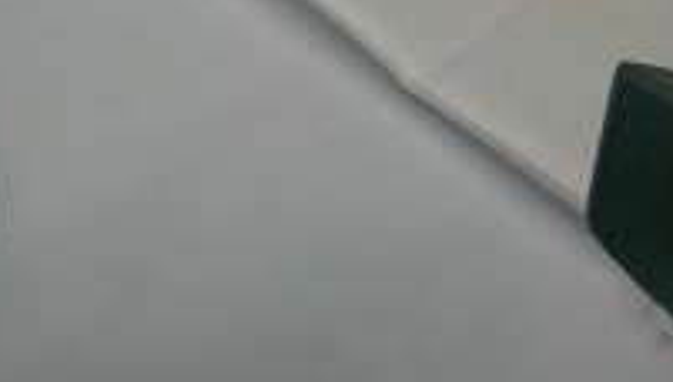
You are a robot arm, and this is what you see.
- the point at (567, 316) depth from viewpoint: 16.8 centimeters
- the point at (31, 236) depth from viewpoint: 16.5 centimeters
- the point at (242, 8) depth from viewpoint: 22.2 centimeters
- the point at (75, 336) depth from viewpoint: 15.1 centimeters
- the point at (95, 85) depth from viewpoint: 19.7 centimeters
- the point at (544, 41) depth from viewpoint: 21.1 centimeters
